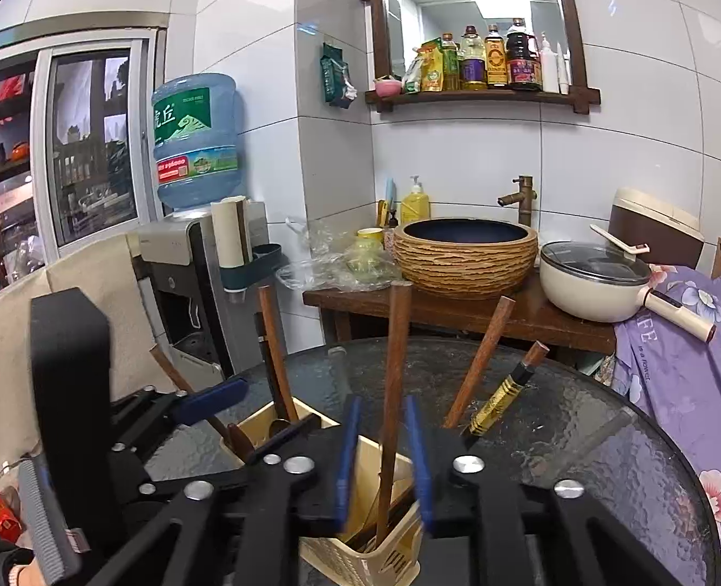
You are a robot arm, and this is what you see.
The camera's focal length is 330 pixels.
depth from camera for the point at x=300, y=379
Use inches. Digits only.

21.1

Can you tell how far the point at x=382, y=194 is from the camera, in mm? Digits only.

1195

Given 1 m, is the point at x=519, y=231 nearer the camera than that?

Yes

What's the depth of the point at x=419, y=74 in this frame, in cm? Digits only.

88.1

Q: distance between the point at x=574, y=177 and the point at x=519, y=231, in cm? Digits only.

29.1

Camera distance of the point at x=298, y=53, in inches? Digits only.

28.6

